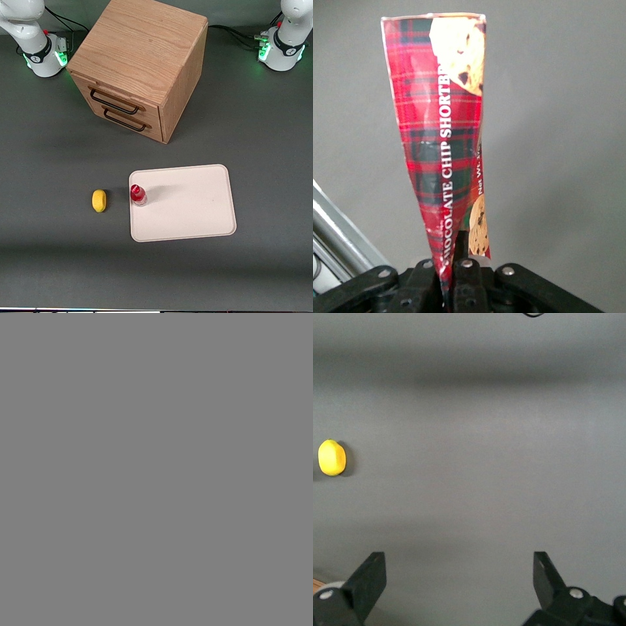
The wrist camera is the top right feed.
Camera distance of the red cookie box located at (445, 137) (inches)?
3.6 inches.
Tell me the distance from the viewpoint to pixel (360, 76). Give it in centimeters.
51.2 centimeters.
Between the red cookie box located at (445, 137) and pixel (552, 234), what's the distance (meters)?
0.530 meters.
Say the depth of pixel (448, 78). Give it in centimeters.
8.8 centimeters.
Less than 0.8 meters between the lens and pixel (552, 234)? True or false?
True.
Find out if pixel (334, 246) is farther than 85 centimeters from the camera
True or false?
False.
